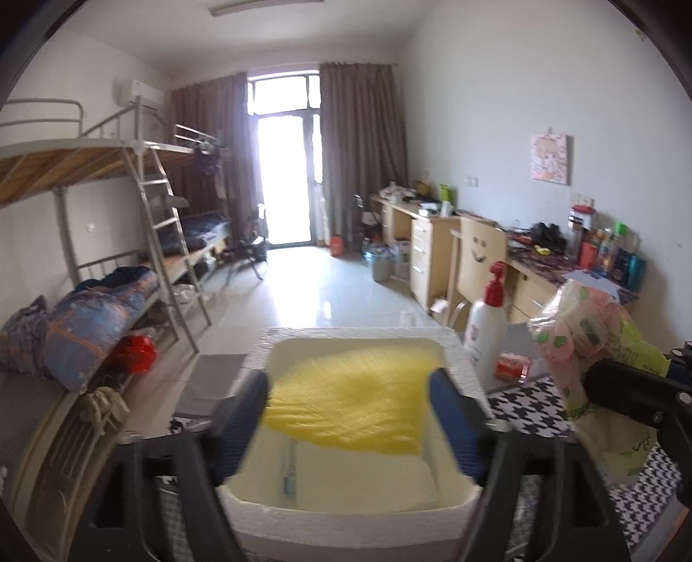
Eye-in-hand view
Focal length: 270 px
Depth-wise, pixel (190,200) or pixel (119,308): which comes first?
pixel (119,308)

Depth-wise, pixel (469,383) or pixel (412,266): which comes first?
pixel (469,383)

Depth-wise, pixel (389,515) or pixel (165,138): which comes first?
pixel (389,515)

In three-dimensional space, how far apart are pixel (469,383) and pixel (165,138)? I need it in m. Number only.
4.34

How far is pixel (190,200) to pixel (119,308)? I need it in m. Number only.
2.81

